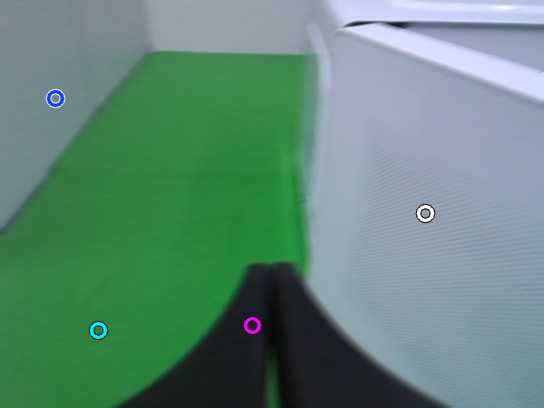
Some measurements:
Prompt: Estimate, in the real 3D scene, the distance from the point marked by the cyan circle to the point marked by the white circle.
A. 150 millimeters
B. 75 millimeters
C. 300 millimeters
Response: C.

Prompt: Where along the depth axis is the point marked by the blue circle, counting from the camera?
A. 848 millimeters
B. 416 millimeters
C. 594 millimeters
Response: C.

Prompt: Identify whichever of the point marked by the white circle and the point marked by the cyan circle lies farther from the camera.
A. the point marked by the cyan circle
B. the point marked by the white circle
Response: A.

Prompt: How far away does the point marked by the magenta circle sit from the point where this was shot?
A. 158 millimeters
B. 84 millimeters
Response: B.

